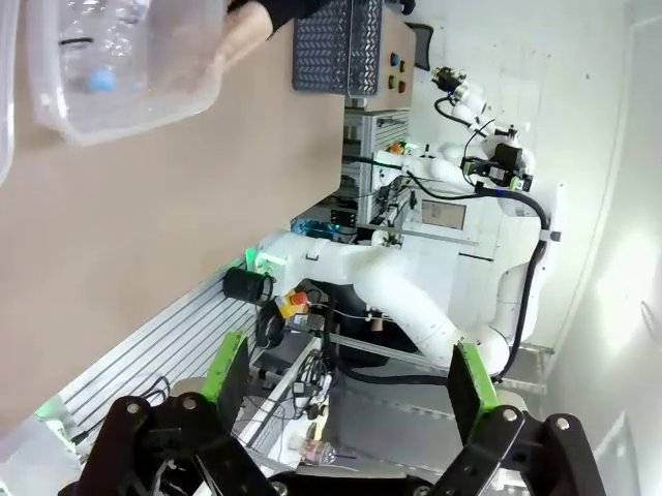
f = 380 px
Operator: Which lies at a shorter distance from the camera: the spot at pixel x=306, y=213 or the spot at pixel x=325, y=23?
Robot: the spot at pixel x=325, y=23
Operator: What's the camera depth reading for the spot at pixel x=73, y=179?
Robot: approx. 34.0 centimeters
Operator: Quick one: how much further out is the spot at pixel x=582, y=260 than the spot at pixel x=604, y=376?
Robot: approx. 74.2 centimeters
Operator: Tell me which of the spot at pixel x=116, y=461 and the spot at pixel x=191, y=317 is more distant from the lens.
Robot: the spot at pixel x=191, y=317
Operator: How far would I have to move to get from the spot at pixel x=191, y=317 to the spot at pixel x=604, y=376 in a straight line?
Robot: approx. 288.9 centimeters
